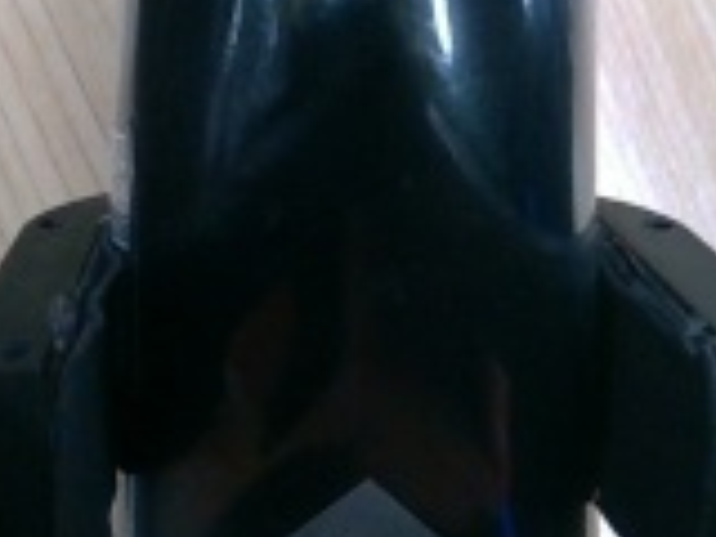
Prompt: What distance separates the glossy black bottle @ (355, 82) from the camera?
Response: about 78mm

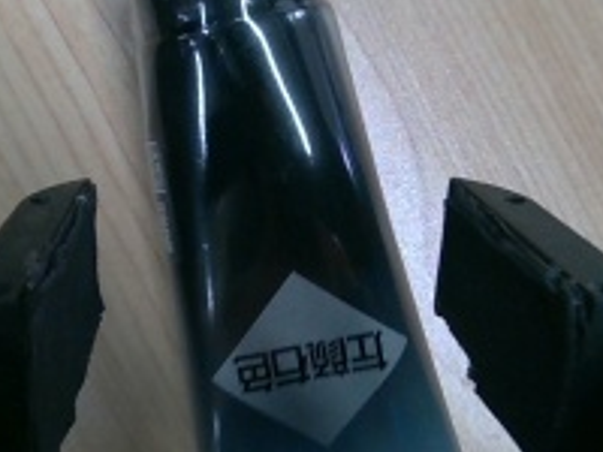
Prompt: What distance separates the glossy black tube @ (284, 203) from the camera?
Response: about 123mm

